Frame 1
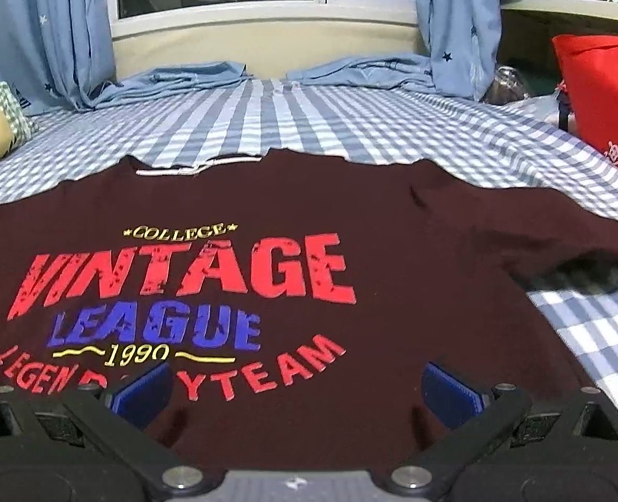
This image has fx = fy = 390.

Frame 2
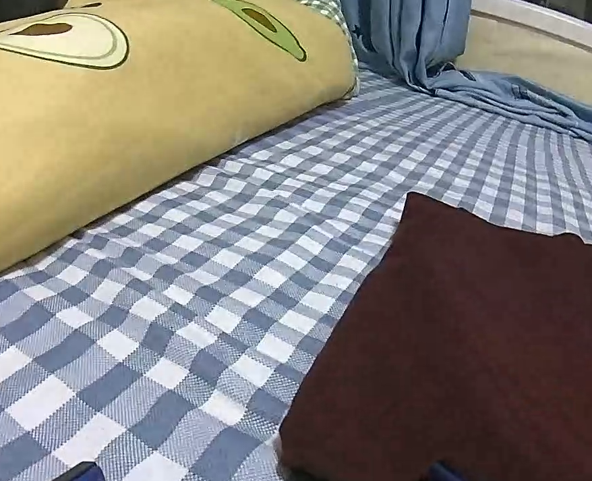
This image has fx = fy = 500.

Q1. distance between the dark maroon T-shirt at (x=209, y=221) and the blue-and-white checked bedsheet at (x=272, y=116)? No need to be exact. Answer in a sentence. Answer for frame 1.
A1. My estimate is 57 cm.

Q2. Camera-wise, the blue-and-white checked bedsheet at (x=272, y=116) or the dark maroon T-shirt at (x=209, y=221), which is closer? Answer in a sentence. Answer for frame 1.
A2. The dark maroon T-shirt is nearer the lens.

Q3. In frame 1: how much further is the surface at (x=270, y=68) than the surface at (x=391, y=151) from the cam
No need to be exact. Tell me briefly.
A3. Just about 69 cm.

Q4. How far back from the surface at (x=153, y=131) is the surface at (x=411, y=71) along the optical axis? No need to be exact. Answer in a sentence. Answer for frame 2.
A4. The gap is 76 cm.

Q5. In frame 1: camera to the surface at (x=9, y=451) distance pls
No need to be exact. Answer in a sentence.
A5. I'd estimate 5 cm.

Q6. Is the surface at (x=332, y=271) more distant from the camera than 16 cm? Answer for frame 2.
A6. Yes.

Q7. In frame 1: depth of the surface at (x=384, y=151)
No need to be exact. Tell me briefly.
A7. Looks like 65 cm.

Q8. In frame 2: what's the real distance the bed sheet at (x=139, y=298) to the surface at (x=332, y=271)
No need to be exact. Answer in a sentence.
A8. My estimate is 12 cm.

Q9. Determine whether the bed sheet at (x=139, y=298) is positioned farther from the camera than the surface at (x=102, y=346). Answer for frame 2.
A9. Yes.

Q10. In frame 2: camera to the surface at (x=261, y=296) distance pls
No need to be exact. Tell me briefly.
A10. 29 cm, roughly.

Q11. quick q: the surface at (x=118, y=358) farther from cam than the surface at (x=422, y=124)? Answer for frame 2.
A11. No.

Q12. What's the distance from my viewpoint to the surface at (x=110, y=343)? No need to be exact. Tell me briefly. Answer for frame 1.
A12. Depth: 22 cm.

